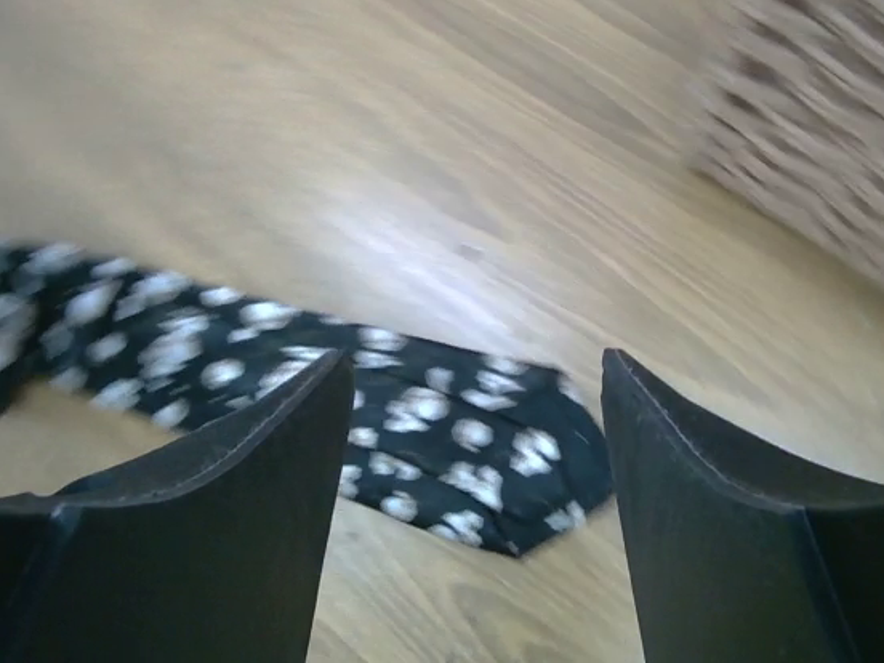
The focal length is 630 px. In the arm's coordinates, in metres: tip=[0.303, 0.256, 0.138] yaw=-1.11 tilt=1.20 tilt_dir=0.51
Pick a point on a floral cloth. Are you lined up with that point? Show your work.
Floral cloth: at (476, 447)
Going straight down, the gripper lands at: (518, 419)
Error right in the picture ≈ -0.017 m
Error up in the picture ≈ -0.010 m
Picture right, in the arm's axes = (cos(yaw), sin(yaw)) = (cos(-1.11), sin(-1.11)) = (0.445, -0.896)
Picture up, in the arm's axes = (-sin(yaw), cos(yaw)) = (0.896, 0.445)
Move = error right · picture right + error up · picture up = -0.017 · (0.445, -0.896) + (-0.010) · (0.896, 0.445) = (-0.017, 0.011) m
Goal = tip + move = (0.303, 0.256) + (-0.017, 0.011) = (0.286, 0.267) m
Distance to move = √((-0.017)² + 0.011²) = 0.02025 m
Lined up (within 0.02 m)? 0.02025 ≥ 0.02, so no
